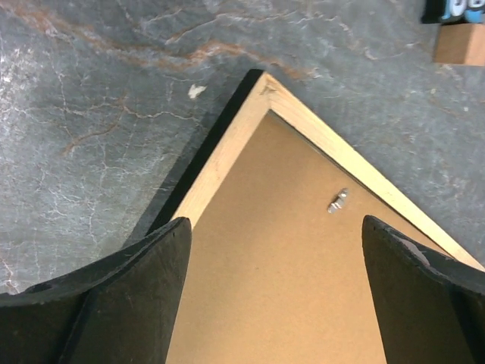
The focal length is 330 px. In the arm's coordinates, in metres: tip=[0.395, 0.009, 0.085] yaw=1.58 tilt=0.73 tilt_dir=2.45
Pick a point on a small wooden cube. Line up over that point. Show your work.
Small wooden cube: pixel (464, 41)
Spot straight below the gripper: (224, 183)
Offset right in the picture ≈ 0.197 m
Offset up in the picture ≈ 0.085 m
Picture right, in the arm's axes = (cos(yaw), sin(yaw)) = (cos(1.58), sin(1.58)) = (-0.009, 1.000)
Picture up, in the arm's axes = (-sin(yaw), cos(yaw)) = (-1.000, -0.009)
Move = offset right × picture right + offset up × picture up = 0.197 × (-0.009, 1.000) + 0.085 × (-1.000, -0.009) = (-0.087, 0.196) m
Target = tip + move = (0.395, 0.009) + (-0.087, 0.196) = (0.308, 0.205) m
Length of the move = √((-0.087)² + 0.196²) = 0.214 m
Lined up before the move (within 0.02 m)? 0.214 ≥ 0.02, so no
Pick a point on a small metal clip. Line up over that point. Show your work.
Small metal clip: pixel (337, 202)
Spot straight below the gripper: (224, 183)
Offset right in the picture ≈ 0.092 m
Offset up in the picture ≈ -0.034 m
Picture right, in the arm's axes = (cos(yaw), sin(yaw)) = (cos(1.58), sin(1.58)) = (-0.009, 1.000)
Picture up, in the arm's axes = (-sin(yaw), cos(yaw)) = (-1.000, -0.009)
Move = offset right × picture right + offset up × picture up = 0.092 × (-0.009, 1.000) + (-0.034) × (-1.000, -0.009) = (0.033, 0.092) m
Target = tip + move = (0.395, 0.009) + (0.033, 0.092) = (0.428, 0.101) m
Length of the move = √(0.033² + 0.092²) = 0.098 m
Lined up before the move (within 0.02 m)? 0.098 ≥ 0.02, so no
